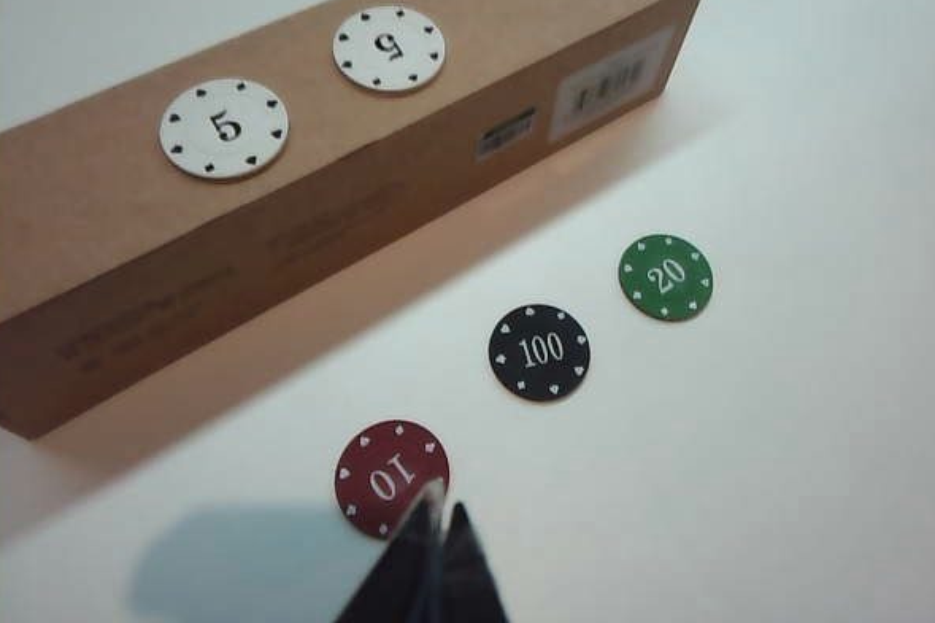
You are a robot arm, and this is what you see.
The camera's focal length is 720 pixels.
Measure the sideways offset of the green chip @ (664, 272) from the jaws. I need it in meters. Number only. Count right as positive.

0.072

Which side would I find the black chip @ (537, 344) on relative to my fingers, left or right?

right

How far does the box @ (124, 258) sit from the gripper fingertips, in meters? Number only.

0.153

Relative to my fingertips, how far to the side is the white chip @ (224, 129), in meters? Number only. Count right as positive.

-0.081

Report the depth value at the white chip @ (224, 129). I need it in meters. Number only.

0.227

